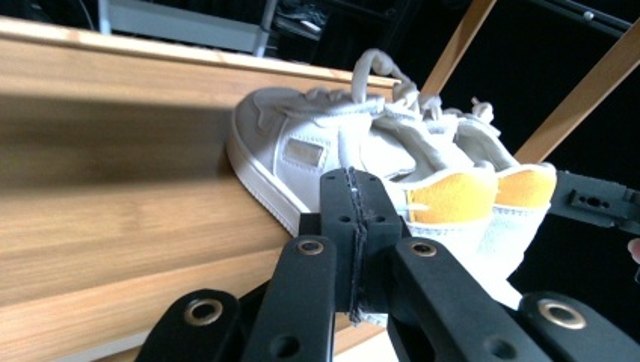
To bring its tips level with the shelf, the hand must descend 5.2 centimeters.
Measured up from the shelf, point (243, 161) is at 1.6 centimeters.
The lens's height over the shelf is 12.2 centimeters.
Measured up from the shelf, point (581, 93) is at 8.9 centimeters.
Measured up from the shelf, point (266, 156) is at 2.6 centimeters.
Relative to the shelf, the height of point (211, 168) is 0.0 centimeters.
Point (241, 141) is 2.2 centimeters above the shelf.
